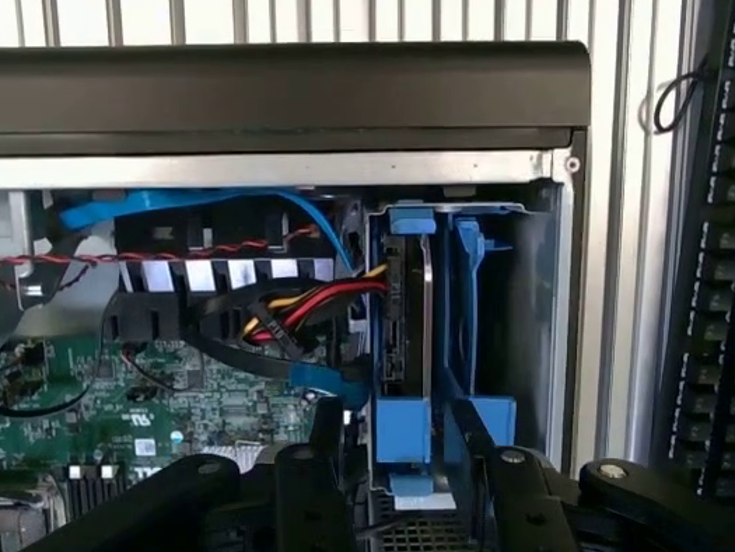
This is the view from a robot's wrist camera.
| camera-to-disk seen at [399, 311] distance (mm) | 216 |
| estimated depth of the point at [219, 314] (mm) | 270 |
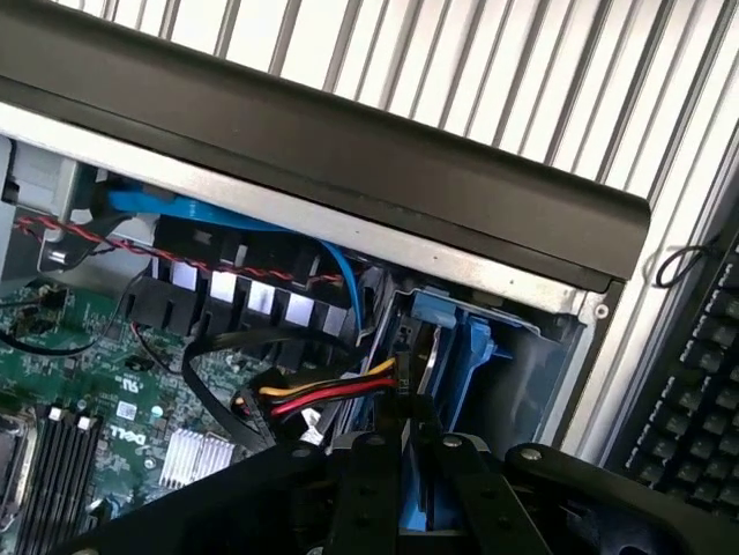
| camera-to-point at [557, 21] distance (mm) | 312 |
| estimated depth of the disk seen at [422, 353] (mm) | 182 |
